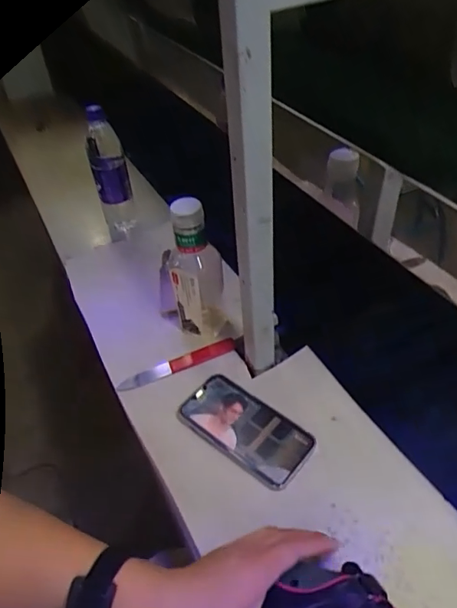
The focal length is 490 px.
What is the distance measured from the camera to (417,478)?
53.9 centimetres

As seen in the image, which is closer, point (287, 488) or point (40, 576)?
point (40, 576)

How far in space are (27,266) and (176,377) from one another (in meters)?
0.505

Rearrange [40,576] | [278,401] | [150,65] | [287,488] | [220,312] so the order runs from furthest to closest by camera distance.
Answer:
[150,65] → [220,312] → [278,401] → [287,488] → [40,576]

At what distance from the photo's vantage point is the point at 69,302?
0.956 metres

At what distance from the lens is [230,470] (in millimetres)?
560

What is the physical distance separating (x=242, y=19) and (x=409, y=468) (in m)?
0.489

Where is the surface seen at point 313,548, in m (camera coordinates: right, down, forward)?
(0.074, 0.213, 0.425)

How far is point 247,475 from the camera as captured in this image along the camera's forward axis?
55.3cm

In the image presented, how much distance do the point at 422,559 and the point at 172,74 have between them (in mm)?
810

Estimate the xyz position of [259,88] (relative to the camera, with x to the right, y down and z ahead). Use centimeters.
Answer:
(2.7, -19.1, 43.2)

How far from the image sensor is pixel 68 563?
414 mm

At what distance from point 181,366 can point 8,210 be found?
1.908 ft

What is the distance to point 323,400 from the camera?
61.6 centimetres

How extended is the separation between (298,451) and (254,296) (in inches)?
7.38

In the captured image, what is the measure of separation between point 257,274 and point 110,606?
0.351 meters

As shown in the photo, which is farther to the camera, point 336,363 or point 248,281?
point 336,363

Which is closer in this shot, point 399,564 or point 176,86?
point 399,564

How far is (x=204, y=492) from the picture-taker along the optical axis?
1.802ft

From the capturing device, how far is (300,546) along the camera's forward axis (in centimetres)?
42.1

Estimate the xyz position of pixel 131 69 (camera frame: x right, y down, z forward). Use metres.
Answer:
(-0.204, -0.494, 1.028)

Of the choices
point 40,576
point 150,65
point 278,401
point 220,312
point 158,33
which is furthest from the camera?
point 150,65

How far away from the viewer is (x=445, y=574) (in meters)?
0.460
